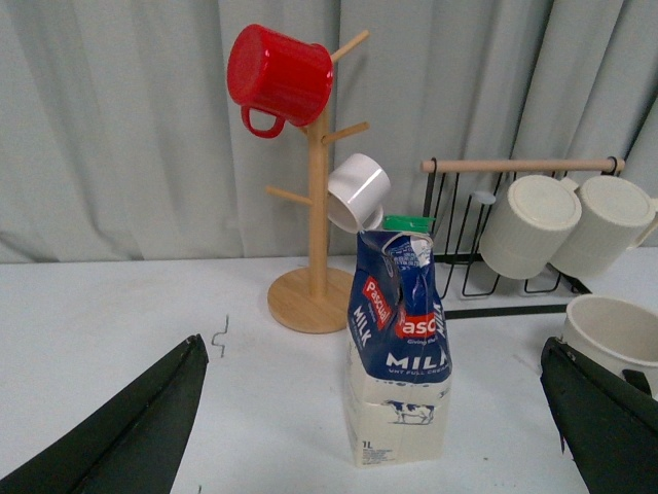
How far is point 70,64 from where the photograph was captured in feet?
1.459

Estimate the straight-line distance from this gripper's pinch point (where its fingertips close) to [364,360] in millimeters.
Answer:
194

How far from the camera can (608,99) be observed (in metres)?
0.496

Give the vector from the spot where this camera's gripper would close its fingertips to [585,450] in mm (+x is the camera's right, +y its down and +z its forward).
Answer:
(45, 20, -17)

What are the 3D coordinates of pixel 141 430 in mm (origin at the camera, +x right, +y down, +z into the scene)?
(-33, 31, 72)

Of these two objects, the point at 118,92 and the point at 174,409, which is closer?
the point at 174,409

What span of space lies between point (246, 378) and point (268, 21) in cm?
37.1

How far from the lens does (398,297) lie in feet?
0.840

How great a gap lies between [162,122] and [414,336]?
1.287 ft

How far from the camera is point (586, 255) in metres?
0.453

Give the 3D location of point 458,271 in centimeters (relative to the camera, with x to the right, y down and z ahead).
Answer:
(18.3, 2.5, 58.2)

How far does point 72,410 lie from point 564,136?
0.636m

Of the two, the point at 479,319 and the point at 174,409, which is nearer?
the point at 174,409

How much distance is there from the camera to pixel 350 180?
0.457 meters

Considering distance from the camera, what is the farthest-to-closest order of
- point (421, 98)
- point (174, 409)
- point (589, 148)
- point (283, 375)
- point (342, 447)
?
point (589, 148)
point (421, 98)
point (283, 375)
point (342, 447)
point (174, 409)

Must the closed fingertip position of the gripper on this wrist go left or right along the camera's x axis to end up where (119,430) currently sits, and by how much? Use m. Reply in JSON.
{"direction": "left", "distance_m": 0.044}

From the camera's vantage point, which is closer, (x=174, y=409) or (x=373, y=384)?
(x=174, y=409)

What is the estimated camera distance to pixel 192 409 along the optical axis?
92 millimetres

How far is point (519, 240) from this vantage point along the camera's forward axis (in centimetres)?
42.7

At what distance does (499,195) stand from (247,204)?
0.334 meters

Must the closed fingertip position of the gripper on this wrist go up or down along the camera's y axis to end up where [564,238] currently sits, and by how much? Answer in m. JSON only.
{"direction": "up", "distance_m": 0.037}

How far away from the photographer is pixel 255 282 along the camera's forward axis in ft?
1.840

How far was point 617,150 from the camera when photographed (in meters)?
0.540

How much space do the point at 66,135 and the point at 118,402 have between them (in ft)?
1.702

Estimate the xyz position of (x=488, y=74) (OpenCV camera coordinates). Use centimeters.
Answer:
(18.5, -20.6, 47.1)

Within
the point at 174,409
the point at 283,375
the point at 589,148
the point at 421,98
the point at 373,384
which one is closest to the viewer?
the point at 174,409

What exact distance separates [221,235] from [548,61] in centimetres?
46.2
